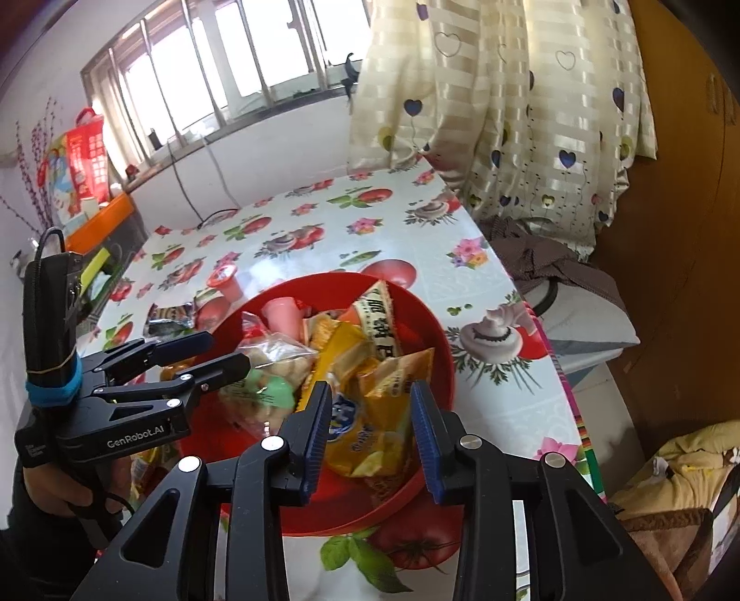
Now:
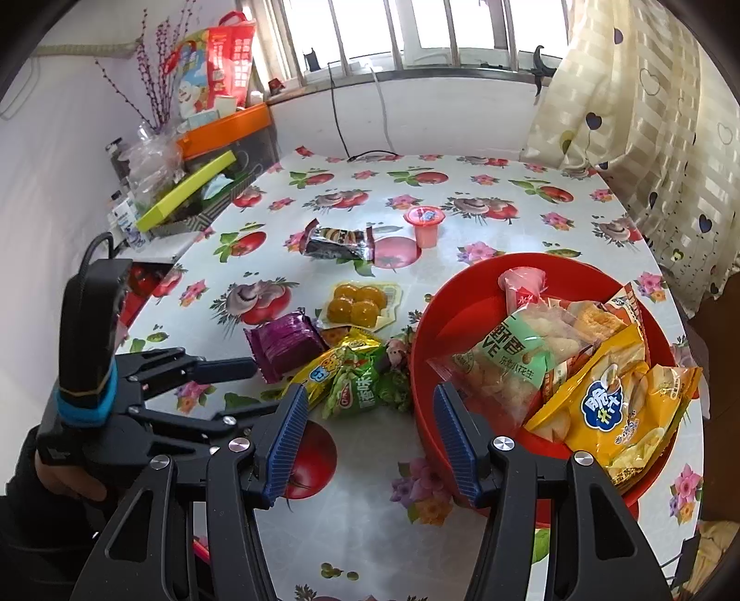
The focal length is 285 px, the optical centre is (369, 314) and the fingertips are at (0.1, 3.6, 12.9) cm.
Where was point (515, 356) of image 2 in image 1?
[250, 388]
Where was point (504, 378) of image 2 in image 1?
[252, 407]
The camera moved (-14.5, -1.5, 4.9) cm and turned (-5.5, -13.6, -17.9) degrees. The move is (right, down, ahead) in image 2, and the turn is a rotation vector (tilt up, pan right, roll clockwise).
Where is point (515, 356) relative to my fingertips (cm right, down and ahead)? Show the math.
In image 1: (250, 388)
Lens distortion: too large to triangulate
Estimated depth ~ 16.1 cm
Right of the camera ~ 9.2 cm
Down from the camera ~ 2.6 cm
From the fingertips = (right, down, depth) - fingertips = (9.2, 2.6, 16.1) - (0.1, 3.6, 12.9) = (9.1, -1.0, 3.2) cm
Between the fingers? no
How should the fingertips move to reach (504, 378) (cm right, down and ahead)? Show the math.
In image 1: (252, 407)
Lens distortion: too large to triangulate
Estimated depth ~ 16.9 cm
Right of the camera ~ 8.9 cm
Down from the camera ~ 4.2 cm
From the fingertips = (right, down, depth) - fingertips = (8.9, 4.2, 16.9) - (0.1, 3.6, 12.9) = (8.8, 0.6, 4.0) cm
Between the fingers? no
